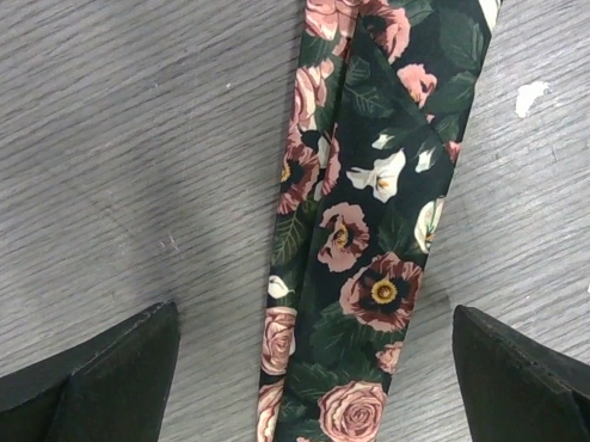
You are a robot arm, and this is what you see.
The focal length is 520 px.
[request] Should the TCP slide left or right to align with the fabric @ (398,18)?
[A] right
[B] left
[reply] [A]
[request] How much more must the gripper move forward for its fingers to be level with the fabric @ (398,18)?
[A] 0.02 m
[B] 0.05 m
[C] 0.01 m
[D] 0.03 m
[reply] [D]
